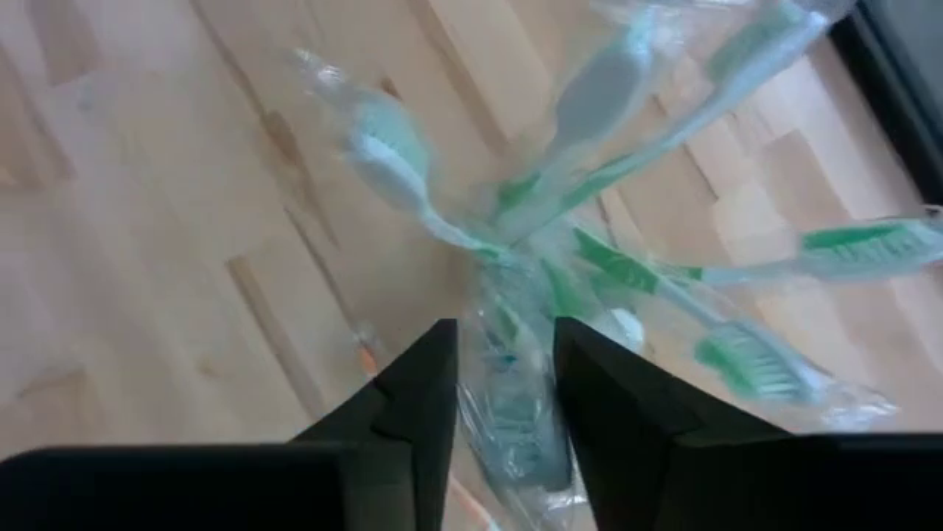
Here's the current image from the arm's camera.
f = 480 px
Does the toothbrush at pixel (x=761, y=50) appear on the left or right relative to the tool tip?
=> right
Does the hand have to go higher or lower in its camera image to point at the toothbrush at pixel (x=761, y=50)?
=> up
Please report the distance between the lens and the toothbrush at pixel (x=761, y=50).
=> approx. 13.8 centimetres
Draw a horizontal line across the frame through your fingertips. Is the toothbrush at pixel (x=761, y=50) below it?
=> no
